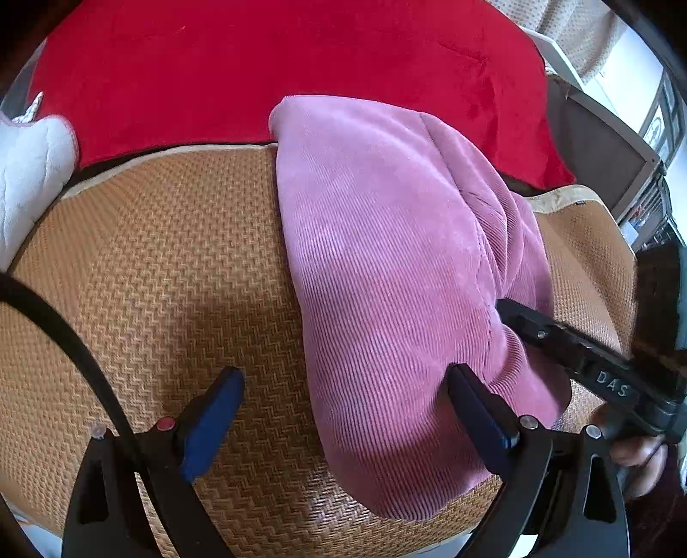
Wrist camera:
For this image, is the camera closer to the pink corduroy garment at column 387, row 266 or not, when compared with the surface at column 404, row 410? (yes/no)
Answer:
no
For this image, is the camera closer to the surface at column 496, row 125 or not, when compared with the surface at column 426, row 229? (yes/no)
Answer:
no
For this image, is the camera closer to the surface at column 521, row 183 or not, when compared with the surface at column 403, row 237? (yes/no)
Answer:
no
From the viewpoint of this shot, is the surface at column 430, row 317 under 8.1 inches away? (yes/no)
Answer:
yes
